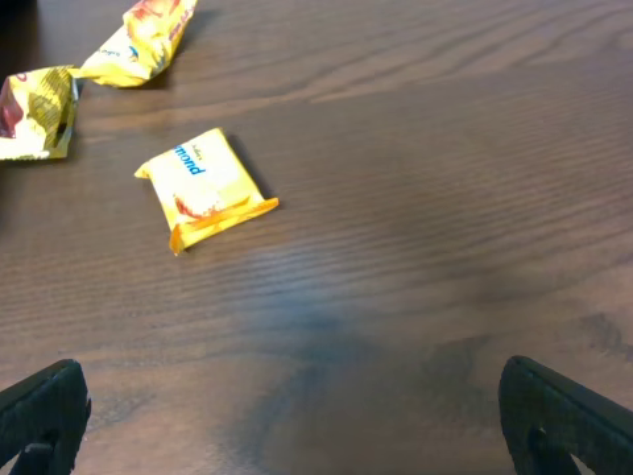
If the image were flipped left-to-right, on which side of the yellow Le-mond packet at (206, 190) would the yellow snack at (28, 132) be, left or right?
right
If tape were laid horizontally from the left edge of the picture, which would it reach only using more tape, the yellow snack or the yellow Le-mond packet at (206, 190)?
the yellow Le-mond packet
